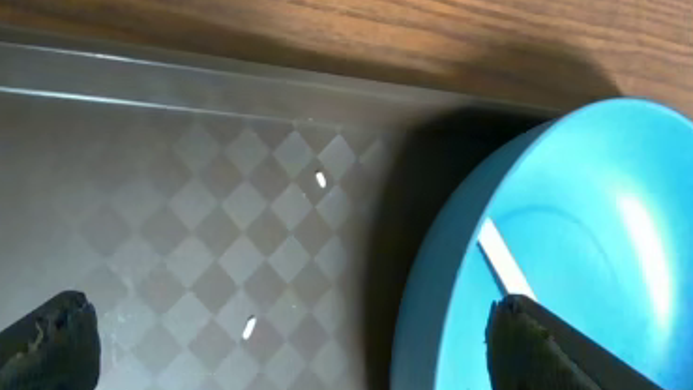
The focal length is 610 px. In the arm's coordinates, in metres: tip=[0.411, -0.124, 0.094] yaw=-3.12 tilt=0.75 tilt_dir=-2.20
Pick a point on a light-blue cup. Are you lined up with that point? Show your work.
Light-blue cup: pixel (609, 194)
Spot straight below the gripper: (121, 258)
Error right in the image ≈ 0.212 m
Error up in the image ≈ 0.020 m
Image right, in the arm's axes = (cos(yaw), sin(yaw)) = (cos(-3.12), sin(-3.12)) = (-1.000, -0.022)
Image up, in the arm's axes = (-sin(yaw), cos(yaw)) = (0.022, -1.000)
Move = error right × image right + error up × image up = 0.212 × (-1.000, -0.022) + 0.020 × (0.022, -1.000) = (-0.212, -0.025) m
New position = tip + move = (0.411, -0.124) + (-0.212, -0.025) = (0.199, -0.149) m
Distance to move = √((-0.212)² + (-0.025)²) = 0.213 m
Lined up (within 0.02 m)? 0.213 ≥ 0.02, so no
